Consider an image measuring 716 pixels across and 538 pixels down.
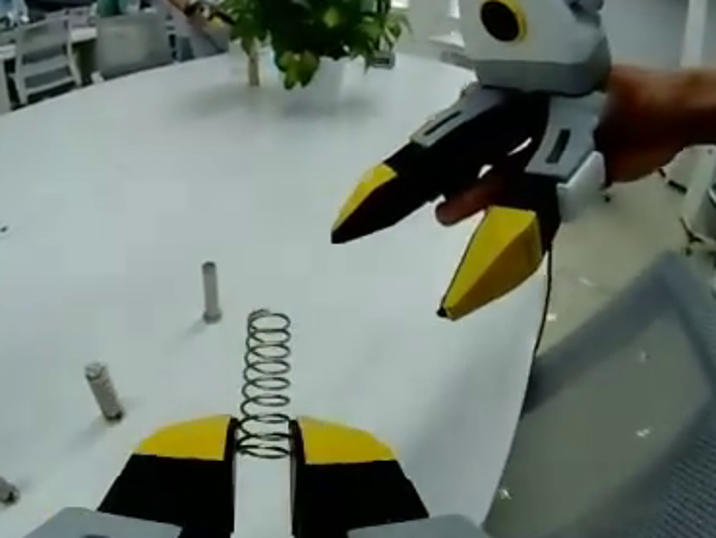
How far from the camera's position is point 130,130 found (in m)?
0.65

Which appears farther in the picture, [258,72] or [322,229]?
[258,72]

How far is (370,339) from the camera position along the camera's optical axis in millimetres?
349

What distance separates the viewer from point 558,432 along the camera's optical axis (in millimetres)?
300

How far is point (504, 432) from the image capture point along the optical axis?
29.1 cm

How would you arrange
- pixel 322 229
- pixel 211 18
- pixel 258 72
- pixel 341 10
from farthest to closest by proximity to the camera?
pixel 211 18 > pixel 258 72 > pixel 341 10 > pixel 322 229

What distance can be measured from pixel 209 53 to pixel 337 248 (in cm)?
128.3

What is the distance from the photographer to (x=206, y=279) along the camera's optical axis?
0.31 meters

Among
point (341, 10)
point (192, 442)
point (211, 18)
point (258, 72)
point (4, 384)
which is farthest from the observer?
point (211, 18)

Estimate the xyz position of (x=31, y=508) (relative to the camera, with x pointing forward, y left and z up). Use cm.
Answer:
(16.6, 19.4, -16.4)

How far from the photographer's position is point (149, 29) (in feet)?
8.25

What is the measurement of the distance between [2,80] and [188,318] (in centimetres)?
281.0

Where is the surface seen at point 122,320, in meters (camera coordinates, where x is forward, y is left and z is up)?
(0.312, 0.201, -0.049)

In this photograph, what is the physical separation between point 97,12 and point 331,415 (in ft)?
14.34

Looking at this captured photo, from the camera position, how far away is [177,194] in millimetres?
489

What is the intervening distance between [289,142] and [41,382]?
0.55 m

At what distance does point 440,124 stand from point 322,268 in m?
0.23

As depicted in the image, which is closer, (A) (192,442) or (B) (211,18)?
(A) (192,442)

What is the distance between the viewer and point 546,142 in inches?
6.49

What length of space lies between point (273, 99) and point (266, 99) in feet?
0.06

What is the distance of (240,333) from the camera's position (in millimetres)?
329

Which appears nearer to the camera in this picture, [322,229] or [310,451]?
[310,451]

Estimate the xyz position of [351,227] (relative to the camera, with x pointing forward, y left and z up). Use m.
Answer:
(0.201, 0.003, 0.020)
